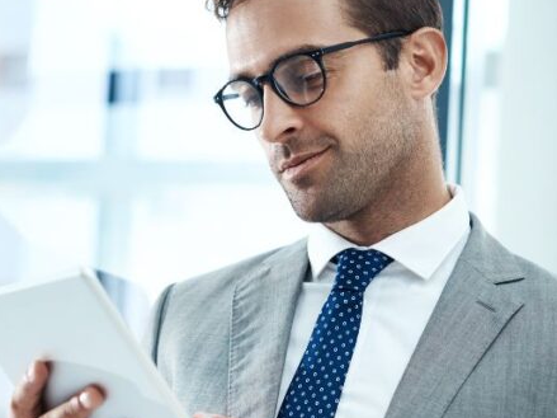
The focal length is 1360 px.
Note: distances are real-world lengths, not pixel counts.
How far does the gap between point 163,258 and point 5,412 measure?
0.37 metres

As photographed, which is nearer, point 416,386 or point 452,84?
point 416,386

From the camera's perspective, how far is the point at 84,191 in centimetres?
181

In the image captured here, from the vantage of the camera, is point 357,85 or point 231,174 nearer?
point 357,85

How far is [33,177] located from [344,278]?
0.45 m

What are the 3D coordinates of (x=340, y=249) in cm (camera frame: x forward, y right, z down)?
(160, 7, 5)

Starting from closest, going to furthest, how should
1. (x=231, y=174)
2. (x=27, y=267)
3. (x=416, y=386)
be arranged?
(x=416, y=386) → (x=27, y=267) → (x=231, y=174)

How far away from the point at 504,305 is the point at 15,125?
25.6 inches

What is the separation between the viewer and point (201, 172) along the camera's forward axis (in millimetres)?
2005

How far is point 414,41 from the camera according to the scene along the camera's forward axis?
5.38ft

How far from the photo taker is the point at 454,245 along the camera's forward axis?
1.60 metres

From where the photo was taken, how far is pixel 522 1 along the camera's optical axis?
293 cm

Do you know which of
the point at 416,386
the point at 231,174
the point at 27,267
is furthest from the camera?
the point at 231,174

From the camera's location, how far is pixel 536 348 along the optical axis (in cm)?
145

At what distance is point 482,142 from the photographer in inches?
102

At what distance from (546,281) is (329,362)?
256 mm

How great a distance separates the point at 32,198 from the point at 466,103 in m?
0.90

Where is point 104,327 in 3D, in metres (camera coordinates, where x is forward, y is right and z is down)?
(1.10, -0.14, 0.10)

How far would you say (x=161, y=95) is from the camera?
6.38 feet

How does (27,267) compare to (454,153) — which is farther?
(454,153)

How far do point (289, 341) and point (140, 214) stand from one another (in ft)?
1.38

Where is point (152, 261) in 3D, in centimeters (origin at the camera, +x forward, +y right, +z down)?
(193, -18, 7)

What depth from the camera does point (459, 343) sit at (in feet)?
4.77
